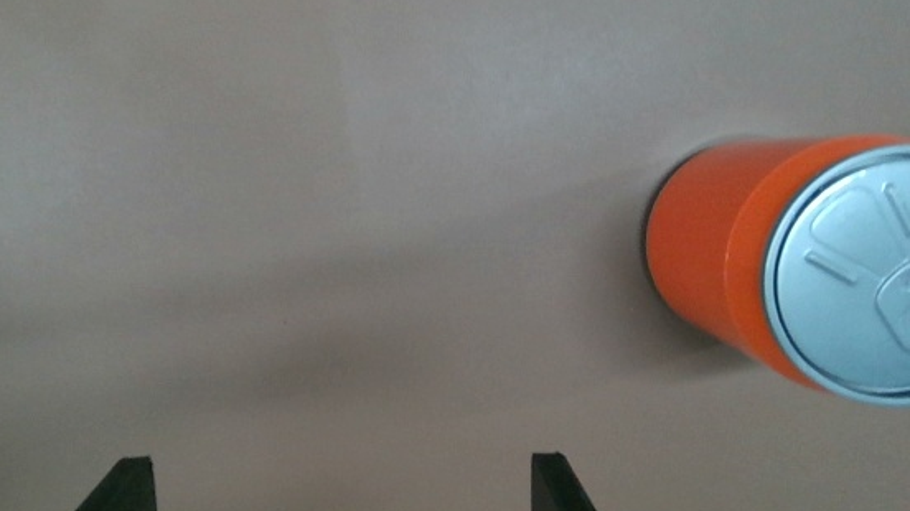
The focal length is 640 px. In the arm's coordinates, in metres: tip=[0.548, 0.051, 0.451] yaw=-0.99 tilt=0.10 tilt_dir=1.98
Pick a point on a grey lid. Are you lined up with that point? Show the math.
Grey lid: at (838, 254)
Going straight down, the gripper lands at: (415, 246)
Error right in the picture ≈ 0.273 m
Error up in the picture ≈ 0.020 m
Picture right, in the arm's axes = (cos(yaw), sin(yaw)) = (cos(-0.99), sin(-0.99)) = (0.549, -0.836)
Picture up, in the arm's axes = (-sin(yaw), cos(yaw)) = (0.836, 0.549)
Move = error right × picture right + error up × picture up = 0.273 × (0.549, -0.836) + 0.020 × (0.836, 0.549) = (0.167, -0.217) m
Goal = tip + move = (0.548, 0.051) + (0.167, -0.217) = (0.715, -0.166) m
Distance to move = √(0.167² + (-0.217)²) = 0.274 m
Lined up (within 0.02 m)? 0.274 ≥ 0.02, so no
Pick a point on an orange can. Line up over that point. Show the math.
Orange can: at (780, 238)
Going straight down, the gripper lands at: (415, 246)
Error right in the picture ≈ 0.237 m
Error up in the picture ≈ 0.030 m
Picture right, in the arm's axes = (cos(yaw), sin(yaw)) = (cos(-0.99), sin(-0.99)) = (0.549, -0.836)
Picture up, in the arm's axes = (-sin(yaw), cos(yaw)) = (0.836, 0.549)
Move = error right × picture right + error up × picture up = 0.237 × (0.549, -0.836) + 0.030 × (0.836, 0.549) = (0.155, -0.182) m
Goal = tip + move = (0.548, 0.051) + (0.155, -0.182) = (0.703, -0.131) m
Distance to move = √(0.155² + (-0.182)²) = 0.239 m
Lined up to begin with (within 0.02 m)? 0.239 ≥ 0.02, so no
